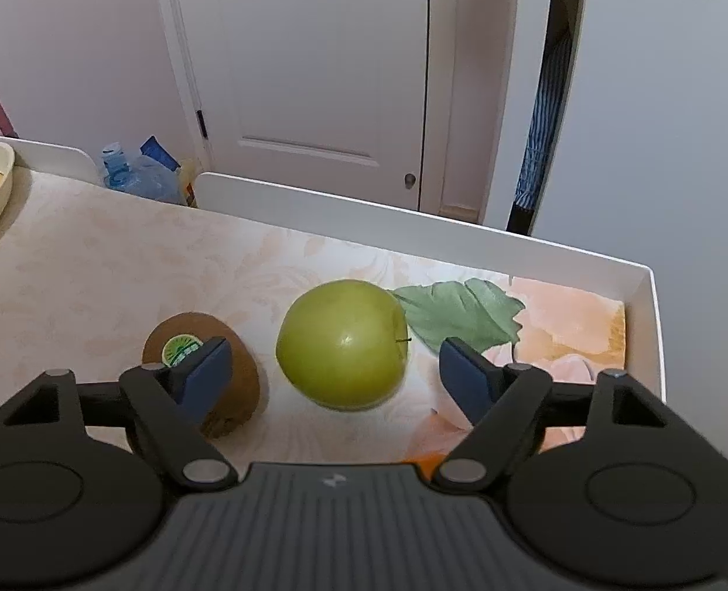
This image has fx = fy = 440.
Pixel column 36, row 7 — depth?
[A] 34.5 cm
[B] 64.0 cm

[B]

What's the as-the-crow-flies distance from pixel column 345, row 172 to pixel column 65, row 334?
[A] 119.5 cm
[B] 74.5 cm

[A]

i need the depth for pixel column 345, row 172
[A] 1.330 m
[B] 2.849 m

[A]

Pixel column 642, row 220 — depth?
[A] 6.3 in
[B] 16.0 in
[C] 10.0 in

[C]

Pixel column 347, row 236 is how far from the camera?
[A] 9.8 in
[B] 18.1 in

[A]

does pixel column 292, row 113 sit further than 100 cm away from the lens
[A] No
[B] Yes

[B]

